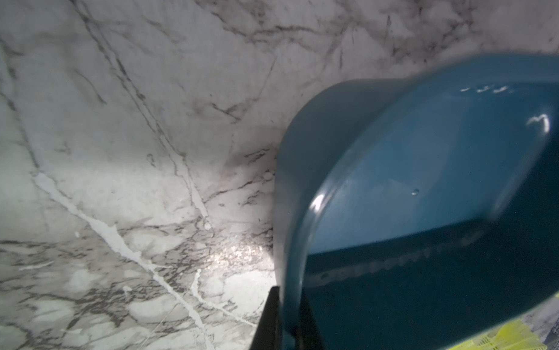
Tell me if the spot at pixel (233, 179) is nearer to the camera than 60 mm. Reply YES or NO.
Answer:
NO.
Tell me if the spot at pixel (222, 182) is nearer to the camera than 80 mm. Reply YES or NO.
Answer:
NO.
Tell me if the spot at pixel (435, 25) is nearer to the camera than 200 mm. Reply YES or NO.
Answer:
YES.
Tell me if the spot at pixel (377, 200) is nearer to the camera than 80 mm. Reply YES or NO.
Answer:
NO.
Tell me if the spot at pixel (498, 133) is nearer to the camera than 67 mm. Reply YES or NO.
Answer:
NO.
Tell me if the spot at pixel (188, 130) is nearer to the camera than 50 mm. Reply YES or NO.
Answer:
NO.
